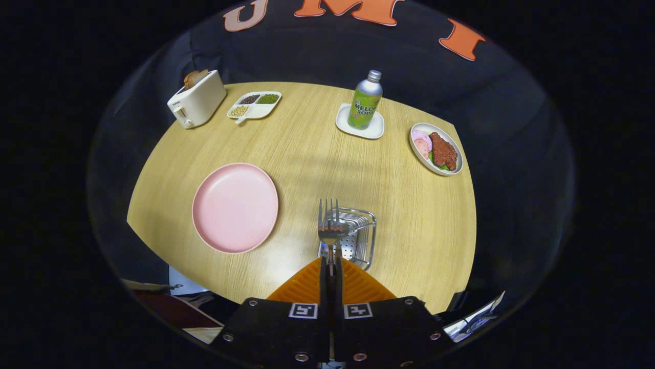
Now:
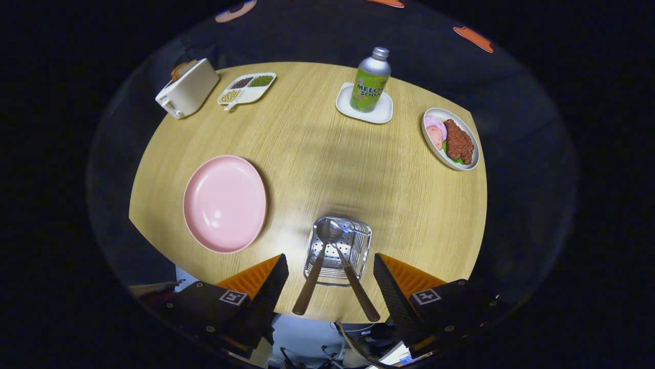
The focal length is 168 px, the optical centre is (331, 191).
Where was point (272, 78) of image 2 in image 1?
[278, 97]
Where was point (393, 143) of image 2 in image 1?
[386, 155]
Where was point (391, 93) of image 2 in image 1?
[382, 111]
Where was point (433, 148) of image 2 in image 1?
[421, 158]
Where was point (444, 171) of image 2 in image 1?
[432, 178]
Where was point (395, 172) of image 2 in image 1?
[389, 180]
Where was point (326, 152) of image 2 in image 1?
[329, 164]
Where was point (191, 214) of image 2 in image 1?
[200, 216]
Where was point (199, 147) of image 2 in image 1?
[210, 156]
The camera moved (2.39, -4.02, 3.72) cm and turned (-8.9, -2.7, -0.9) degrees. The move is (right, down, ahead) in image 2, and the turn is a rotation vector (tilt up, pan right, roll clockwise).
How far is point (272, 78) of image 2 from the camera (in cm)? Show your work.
In image 1: (278, 97)
Lens distortion: too large to triangulate
Estimated depth ≈ 34.0 cm
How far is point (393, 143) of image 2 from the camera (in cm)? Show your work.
In image 1: (386, 155)
Lens distortion: too large to triangulate
Estimated depth ≈ 33.1 cm
